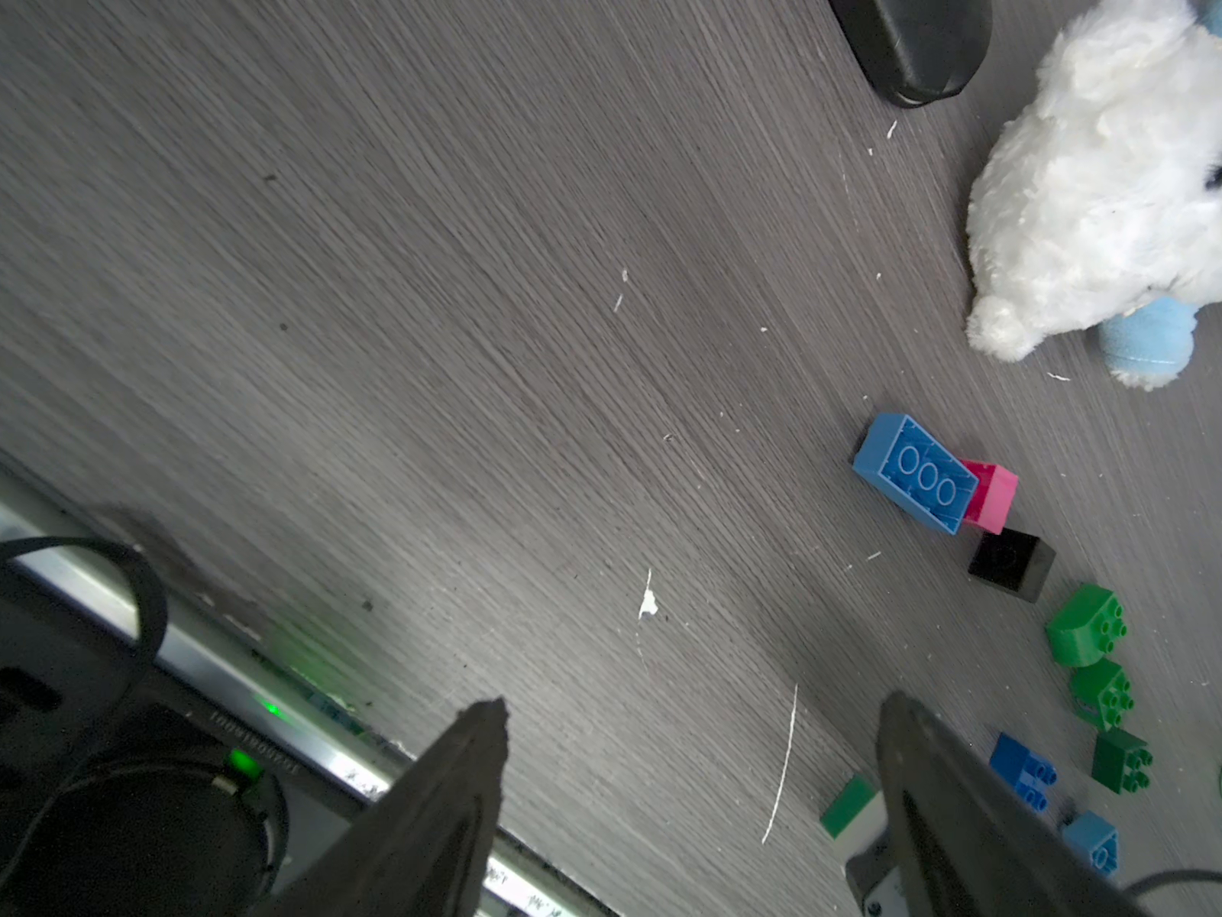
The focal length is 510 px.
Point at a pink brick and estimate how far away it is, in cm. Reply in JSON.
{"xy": [987, 513], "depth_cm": 26.4}
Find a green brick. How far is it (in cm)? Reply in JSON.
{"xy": [1088, 628], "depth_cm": 33.3}
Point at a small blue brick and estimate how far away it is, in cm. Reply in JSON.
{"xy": [900, 463], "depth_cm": 24.7}
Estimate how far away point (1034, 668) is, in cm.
34.3
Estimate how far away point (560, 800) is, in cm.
21.7
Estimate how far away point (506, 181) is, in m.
0.188
